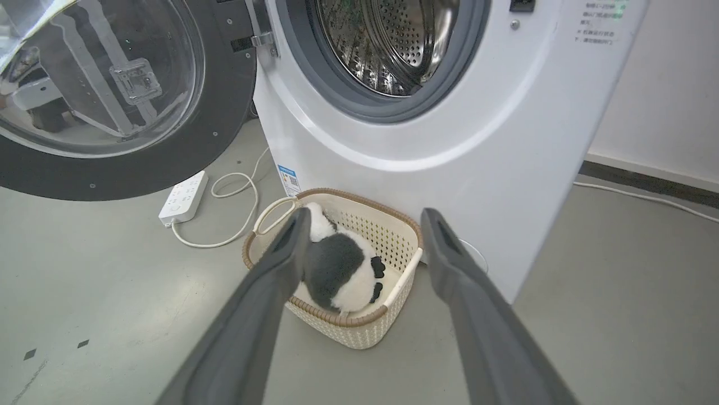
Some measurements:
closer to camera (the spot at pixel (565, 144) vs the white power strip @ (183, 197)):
The spot at pixel (565, 144).
